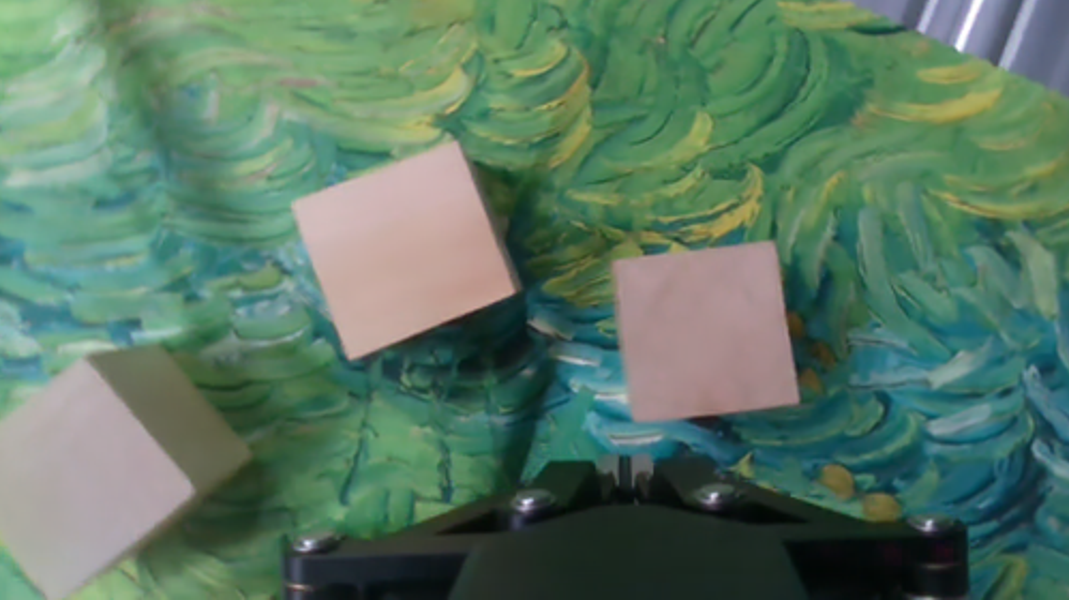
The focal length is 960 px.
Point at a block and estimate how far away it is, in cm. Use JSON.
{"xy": [106, 457], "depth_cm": 32.0}
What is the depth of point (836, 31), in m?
0.411
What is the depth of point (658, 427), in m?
0.392
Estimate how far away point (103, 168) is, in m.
0.382
